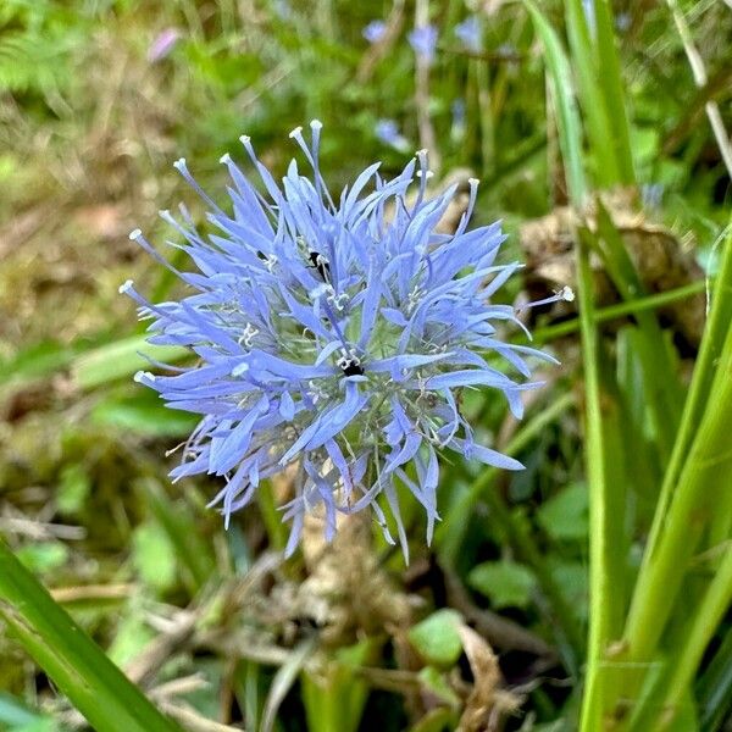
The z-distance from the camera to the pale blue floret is nine centimetres.
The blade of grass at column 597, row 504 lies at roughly eleven centimetres from the camera.
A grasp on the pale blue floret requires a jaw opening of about three centimetres.
